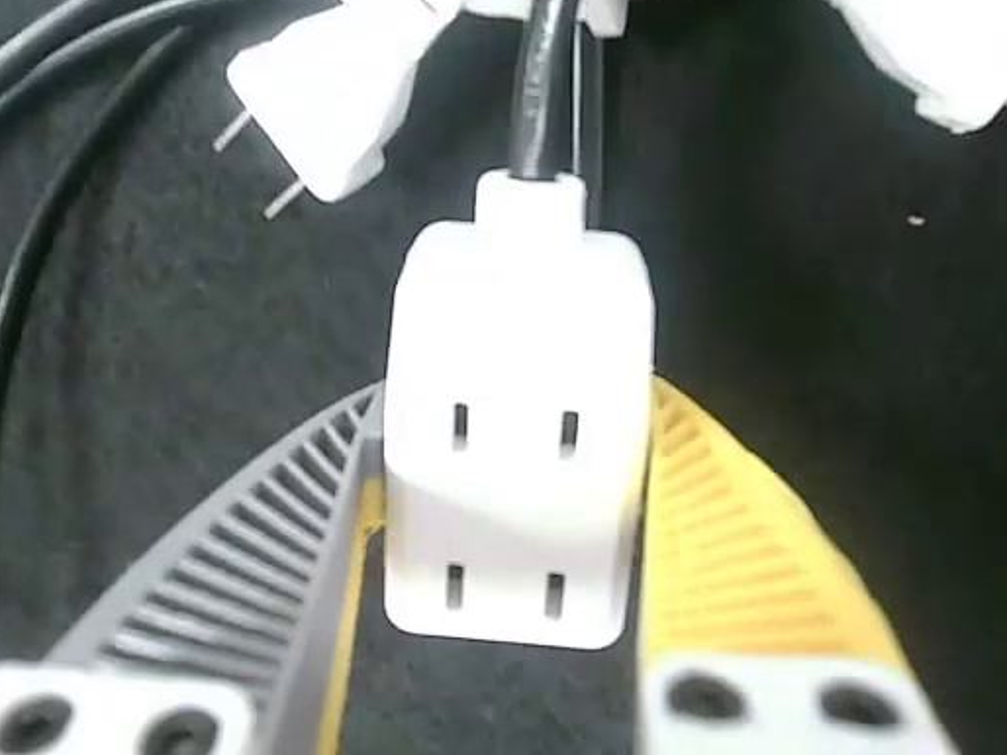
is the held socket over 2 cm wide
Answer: Yes
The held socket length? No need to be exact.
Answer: About 6 cm
